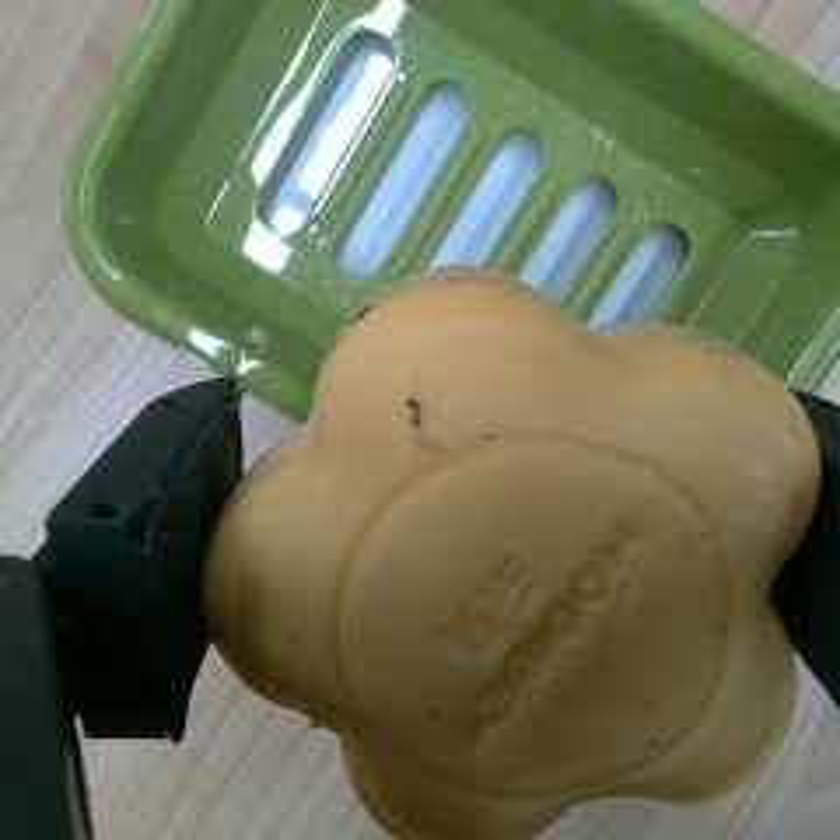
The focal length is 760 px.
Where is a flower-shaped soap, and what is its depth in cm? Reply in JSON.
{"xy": [502, 551], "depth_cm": 6.2}
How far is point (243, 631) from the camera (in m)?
0.07
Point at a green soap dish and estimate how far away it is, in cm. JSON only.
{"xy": [337, 145], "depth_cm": 15.1}
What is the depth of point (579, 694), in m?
0.07
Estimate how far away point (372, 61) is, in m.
0.15
